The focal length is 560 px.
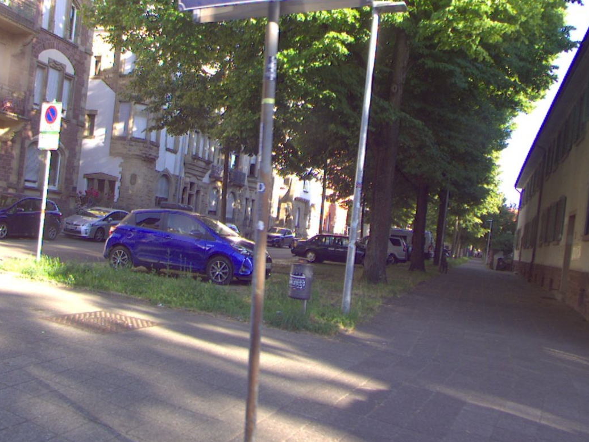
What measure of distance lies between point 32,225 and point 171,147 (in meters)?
17.2

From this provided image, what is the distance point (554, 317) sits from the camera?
1239cm

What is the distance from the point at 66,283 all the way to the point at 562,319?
1004 centimetres

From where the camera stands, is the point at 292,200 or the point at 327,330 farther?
the point at 292,200

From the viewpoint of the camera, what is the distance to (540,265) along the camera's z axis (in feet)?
78.5

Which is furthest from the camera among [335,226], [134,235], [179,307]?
[335,226]

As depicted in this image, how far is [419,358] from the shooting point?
6.79m

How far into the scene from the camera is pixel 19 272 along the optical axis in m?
10.2

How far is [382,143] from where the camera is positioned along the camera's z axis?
559 inches

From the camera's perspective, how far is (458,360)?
688cm

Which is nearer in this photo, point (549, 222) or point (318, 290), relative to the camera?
point (318, 290)

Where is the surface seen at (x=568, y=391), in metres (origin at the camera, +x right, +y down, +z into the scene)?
(2.93, 1.76, 6.23)

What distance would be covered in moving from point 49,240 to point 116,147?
12528 millimetres

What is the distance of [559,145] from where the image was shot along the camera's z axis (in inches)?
867

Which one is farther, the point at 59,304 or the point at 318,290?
the point at 318,290

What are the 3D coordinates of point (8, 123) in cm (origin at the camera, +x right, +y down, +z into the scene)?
(-1190, -391, 2261)

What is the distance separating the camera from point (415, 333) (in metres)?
8.51

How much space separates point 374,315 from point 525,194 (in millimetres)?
31637

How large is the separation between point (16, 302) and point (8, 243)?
12.6 m

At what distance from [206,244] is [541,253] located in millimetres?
17425

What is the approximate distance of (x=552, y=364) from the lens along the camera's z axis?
24.4 ft

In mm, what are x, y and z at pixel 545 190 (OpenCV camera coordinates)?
(10958, -1283, 25661)

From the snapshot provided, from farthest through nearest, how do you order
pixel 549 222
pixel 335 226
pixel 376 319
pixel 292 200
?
1. pixel 335 226
2. pixel 292 200
3. pixel 549 222
4. pixel 376 319
